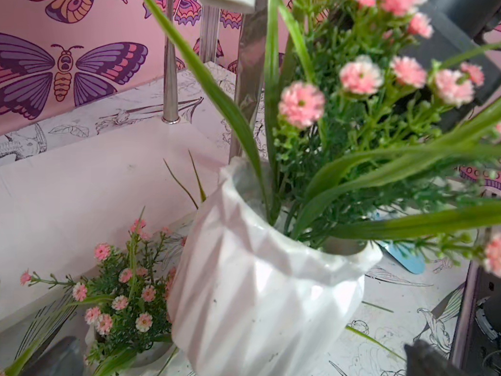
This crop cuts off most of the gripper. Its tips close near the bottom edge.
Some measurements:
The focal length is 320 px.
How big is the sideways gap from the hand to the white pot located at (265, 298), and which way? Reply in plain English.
My estimate is 8 mm to the right.
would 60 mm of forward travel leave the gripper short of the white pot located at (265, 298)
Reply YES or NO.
NO.
